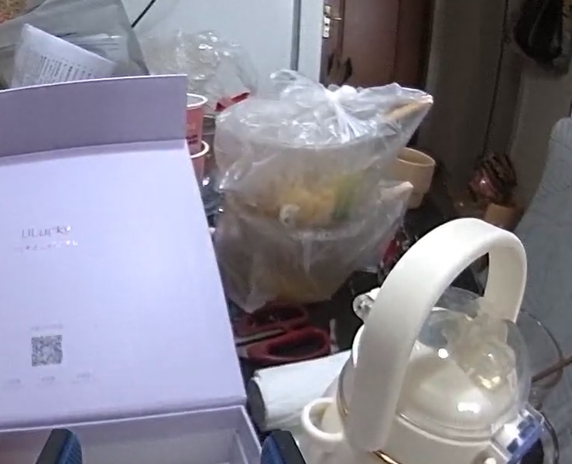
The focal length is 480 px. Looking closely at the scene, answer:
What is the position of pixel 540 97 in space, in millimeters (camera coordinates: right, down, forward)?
(1178, -642, 1895)

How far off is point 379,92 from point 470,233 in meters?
0.25

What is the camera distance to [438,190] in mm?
3045

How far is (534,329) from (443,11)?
11.698 ft

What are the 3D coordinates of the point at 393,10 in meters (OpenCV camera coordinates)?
(0.909, -1.725, 3.389)

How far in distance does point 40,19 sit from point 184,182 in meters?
0.29

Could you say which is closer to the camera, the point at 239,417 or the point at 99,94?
the point at 239,417

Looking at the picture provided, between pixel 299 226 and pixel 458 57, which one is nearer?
pixel 299 226

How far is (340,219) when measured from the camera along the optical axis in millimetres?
410

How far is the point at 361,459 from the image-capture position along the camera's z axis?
0.548 ft

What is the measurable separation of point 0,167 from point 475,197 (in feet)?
7.53

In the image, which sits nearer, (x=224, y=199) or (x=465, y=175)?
(x=224, y=199)

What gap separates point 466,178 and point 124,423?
3.18 metres

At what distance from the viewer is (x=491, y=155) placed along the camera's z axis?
2341 millimetres

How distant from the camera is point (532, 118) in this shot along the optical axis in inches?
79.10

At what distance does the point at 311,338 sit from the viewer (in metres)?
0.40

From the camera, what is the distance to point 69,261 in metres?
0.28

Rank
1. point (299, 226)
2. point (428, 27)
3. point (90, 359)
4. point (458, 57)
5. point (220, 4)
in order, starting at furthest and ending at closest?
point (428, 27) > point (458, 57) > point (220, 4) > point (299, 226) > point (90, 359)

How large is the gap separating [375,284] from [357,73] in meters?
3.42

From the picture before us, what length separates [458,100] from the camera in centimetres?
314.1

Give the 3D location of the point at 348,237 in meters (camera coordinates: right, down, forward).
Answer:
(0.054, 0.004, 0.408)

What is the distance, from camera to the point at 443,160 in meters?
3.40

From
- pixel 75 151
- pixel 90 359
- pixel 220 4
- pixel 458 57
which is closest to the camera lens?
pixel 90 359
